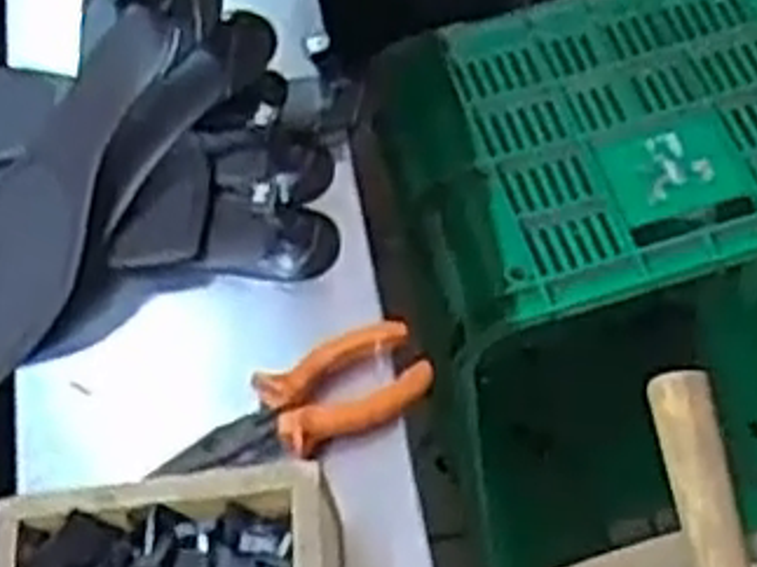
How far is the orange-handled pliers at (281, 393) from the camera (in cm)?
67.2
